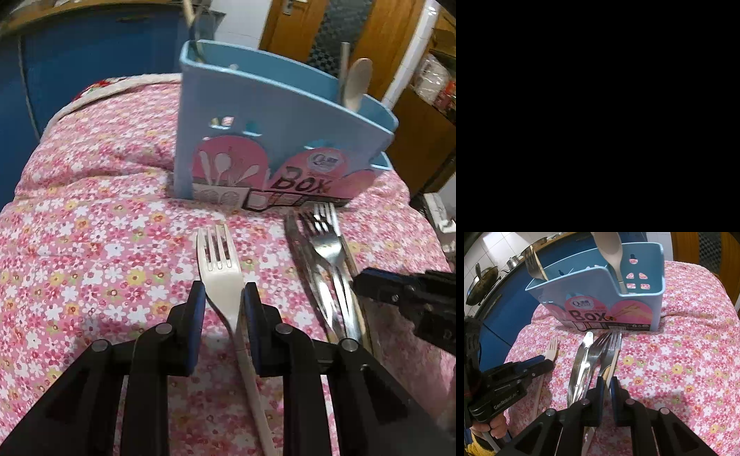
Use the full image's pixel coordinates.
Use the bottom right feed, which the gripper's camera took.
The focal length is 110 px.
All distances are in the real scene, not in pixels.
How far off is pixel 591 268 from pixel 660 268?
0.260 ft

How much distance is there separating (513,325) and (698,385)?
0.719 metres

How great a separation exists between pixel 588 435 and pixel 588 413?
6.2 centimetres

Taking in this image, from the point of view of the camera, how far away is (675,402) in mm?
89

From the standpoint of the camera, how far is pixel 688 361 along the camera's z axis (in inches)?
4.15

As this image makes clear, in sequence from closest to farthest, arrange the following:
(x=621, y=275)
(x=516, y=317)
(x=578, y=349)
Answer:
(x=621, y=275)
(x=578, y=349)
(x=516, y=317)

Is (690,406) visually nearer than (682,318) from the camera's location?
Yes

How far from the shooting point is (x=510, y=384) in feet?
0.291

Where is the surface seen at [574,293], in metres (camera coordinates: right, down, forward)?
(-0.032, -0.057, 0.117)

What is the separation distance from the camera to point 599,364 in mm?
146

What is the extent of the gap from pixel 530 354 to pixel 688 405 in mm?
284

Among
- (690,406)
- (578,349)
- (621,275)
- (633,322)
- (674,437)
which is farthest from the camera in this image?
(578,349)

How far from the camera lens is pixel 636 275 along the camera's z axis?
0.438 feet

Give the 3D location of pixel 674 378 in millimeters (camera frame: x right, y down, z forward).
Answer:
(80, 37, 103)

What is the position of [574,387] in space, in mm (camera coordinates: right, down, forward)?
(-37, 57, 138)

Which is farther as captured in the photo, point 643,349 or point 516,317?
point 516,317

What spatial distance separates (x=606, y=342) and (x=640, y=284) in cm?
10.1

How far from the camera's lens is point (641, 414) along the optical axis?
61 mm

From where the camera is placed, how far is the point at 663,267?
0.089 m

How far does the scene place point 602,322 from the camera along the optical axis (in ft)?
0.529

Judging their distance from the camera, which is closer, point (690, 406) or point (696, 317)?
point (690, 406)

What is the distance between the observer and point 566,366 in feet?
0.536

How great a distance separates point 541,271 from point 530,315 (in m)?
0.480
